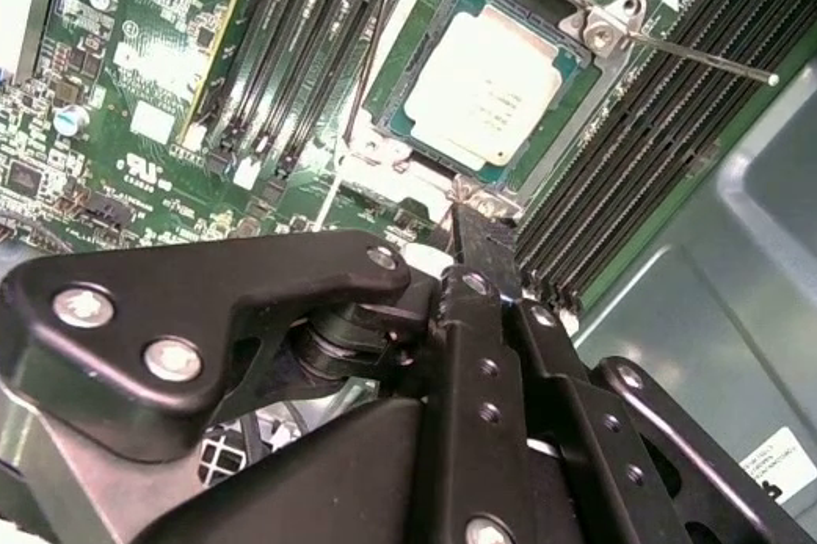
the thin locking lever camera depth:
160 mm.
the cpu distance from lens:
206 mm.
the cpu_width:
42 mm.
